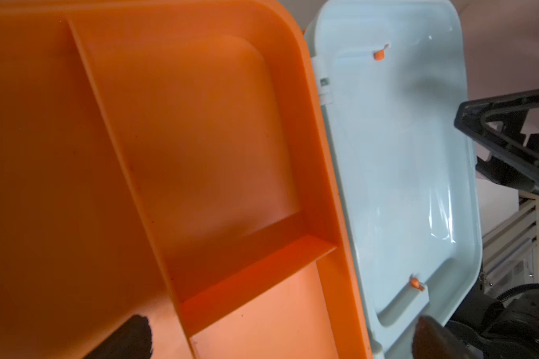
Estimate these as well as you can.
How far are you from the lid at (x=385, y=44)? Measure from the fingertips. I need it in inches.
~7.1 inches.
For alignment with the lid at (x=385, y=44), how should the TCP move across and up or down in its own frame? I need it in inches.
Right 2.8 inches, up 3.2 inches.
